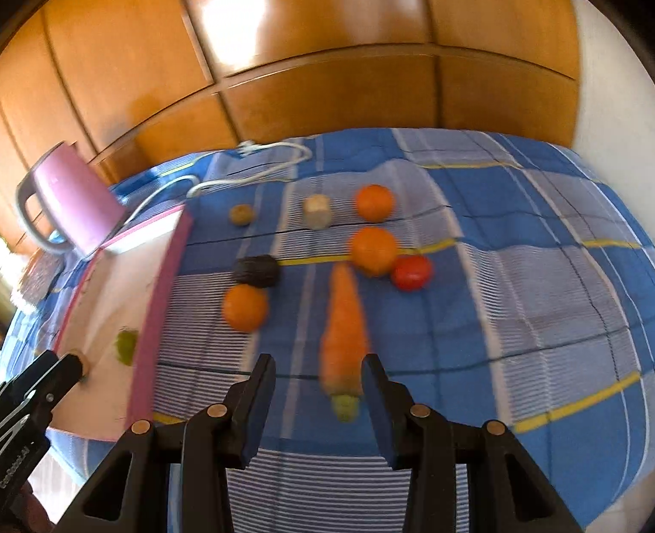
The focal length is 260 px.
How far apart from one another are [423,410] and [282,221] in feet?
0.817

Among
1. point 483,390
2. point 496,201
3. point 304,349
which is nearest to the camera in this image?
point 483,390

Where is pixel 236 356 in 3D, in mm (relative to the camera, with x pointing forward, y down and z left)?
(179, 66, 67)

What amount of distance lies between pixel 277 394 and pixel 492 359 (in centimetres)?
14.1

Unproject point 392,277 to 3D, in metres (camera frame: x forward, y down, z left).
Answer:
(0.204, 0.008, -0.051)

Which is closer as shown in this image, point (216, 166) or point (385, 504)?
point (385, 504)

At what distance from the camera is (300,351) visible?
0.174m

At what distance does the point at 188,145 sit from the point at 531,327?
0.614 metres

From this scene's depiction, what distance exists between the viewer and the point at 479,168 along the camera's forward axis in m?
0.294

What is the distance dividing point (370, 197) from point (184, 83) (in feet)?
1.441

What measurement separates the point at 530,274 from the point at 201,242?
13.74 inches

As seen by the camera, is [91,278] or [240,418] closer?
[240,418]

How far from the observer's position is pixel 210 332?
0.199 meters

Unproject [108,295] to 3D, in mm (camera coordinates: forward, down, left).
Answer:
(263, 31, 295)

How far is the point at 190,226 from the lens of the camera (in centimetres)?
31.7

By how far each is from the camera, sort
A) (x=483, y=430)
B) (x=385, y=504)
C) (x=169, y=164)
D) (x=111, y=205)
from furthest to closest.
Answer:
(x=169, y=164), (x=111, y=205), (x=385, y=504), (x=483, y=430)

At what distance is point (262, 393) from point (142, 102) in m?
0.600

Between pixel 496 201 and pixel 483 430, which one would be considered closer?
pixel 483 430

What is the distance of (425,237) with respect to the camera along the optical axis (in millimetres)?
227

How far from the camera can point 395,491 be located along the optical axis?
9.9cm

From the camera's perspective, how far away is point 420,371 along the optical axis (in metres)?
0.147

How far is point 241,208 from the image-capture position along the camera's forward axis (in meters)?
0.290

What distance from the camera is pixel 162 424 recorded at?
0.144 meters
